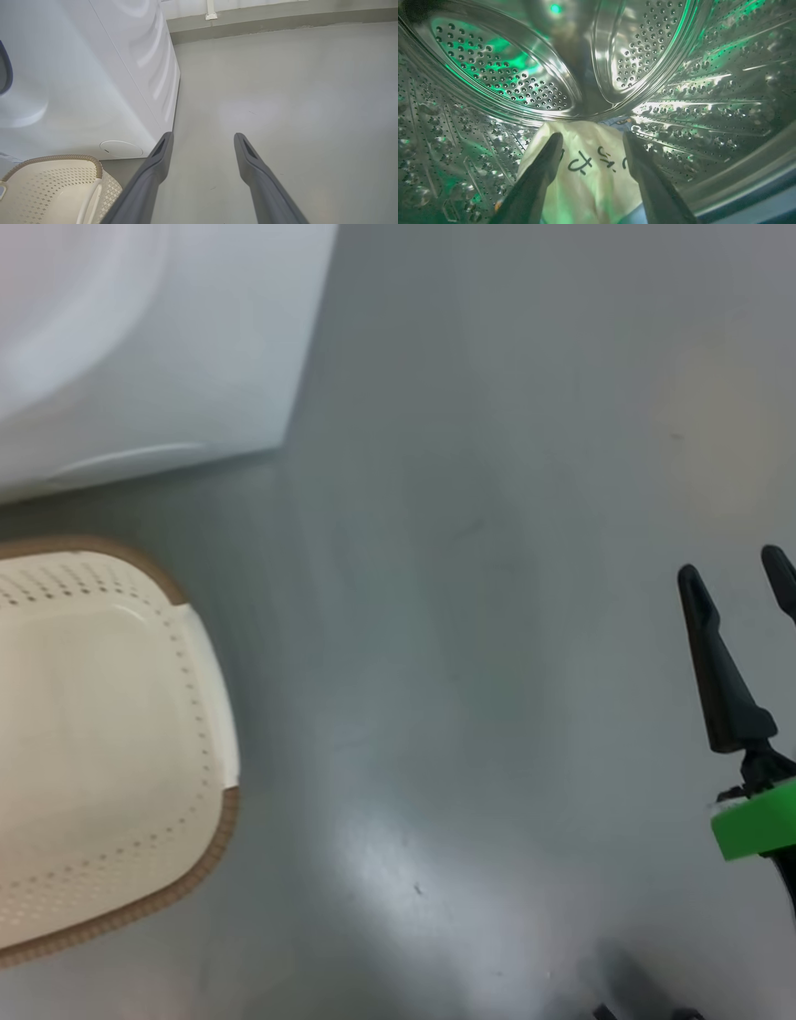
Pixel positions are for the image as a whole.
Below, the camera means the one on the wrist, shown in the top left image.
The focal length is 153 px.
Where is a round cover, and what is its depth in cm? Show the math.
Position in the image: (121, 149)
Edges: (100, 144), (142, 154)
Apparent span = √((142 - 100)² + (154 - 144)²) = 43 px
Real span ≈ 10.9 cm
Depth = focal length · real span / apparent span = 153 · 10.9 / 43 = 38.8 cm
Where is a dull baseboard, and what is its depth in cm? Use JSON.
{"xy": [279, 21], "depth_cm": 78.1}
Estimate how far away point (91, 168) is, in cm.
36.5
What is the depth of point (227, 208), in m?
0.340
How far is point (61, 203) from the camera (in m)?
0.409
